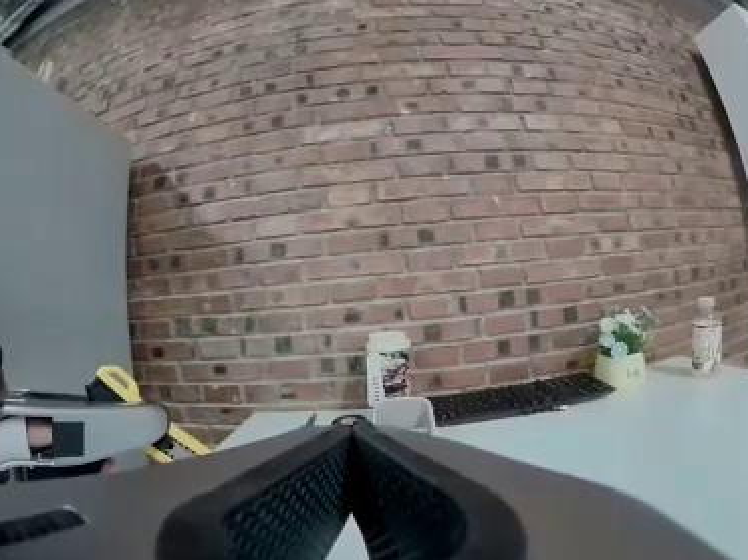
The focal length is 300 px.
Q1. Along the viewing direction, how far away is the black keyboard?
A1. 0.550 m

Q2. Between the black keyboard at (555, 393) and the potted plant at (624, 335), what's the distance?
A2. 0.192 m

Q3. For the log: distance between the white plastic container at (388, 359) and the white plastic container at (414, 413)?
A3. 0.115 m

